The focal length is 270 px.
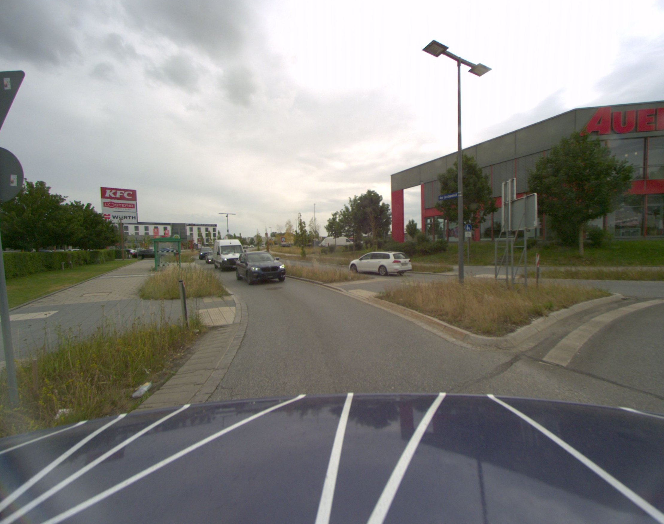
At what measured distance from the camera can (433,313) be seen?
6216 millimetres

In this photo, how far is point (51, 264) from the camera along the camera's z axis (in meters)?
21.1

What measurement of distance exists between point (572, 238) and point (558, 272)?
8.82 metres

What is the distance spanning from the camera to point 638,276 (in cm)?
1031

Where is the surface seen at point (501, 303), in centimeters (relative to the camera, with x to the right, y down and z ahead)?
(430, 105, 655)

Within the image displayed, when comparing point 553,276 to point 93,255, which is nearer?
point 553,276

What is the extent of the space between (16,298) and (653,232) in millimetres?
39225

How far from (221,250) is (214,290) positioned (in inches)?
488

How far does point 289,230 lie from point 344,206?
26729mm

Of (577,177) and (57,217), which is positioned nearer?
(577,177)

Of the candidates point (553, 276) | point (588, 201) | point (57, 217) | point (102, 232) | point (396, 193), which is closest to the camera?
point (553, 276)

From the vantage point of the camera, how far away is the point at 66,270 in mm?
21424

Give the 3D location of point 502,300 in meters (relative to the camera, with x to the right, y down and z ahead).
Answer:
(4.52, 1.02, 6.86)

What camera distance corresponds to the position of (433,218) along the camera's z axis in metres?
34.2

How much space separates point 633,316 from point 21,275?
2726 cm

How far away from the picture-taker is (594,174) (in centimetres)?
1469

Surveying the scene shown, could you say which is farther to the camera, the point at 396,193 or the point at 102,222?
the point at 396,193

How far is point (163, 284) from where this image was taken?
41.5ft

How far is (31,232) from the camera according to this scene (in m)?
20.0

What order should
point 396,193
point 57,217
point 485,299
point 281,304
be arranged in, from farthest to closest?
point 396,193
point 57,217
point 281,304
point 485,299

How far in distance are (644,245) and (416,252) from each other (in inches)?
681

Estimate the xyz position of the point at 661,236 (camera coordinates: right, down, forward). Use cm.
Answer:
(2672, -207, 2006)

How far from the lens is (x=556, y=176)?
16.3m
